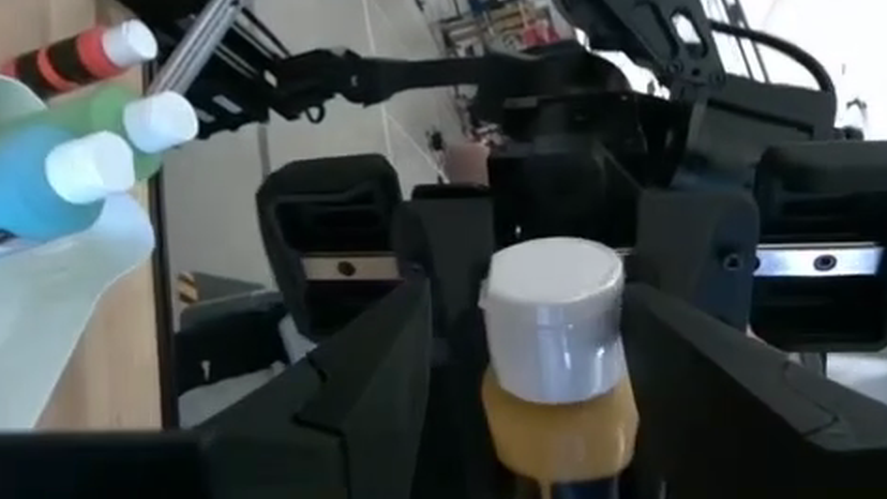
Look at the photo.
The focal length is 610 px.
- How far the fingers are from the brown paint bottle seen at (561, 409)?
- About 1.9 centimetres
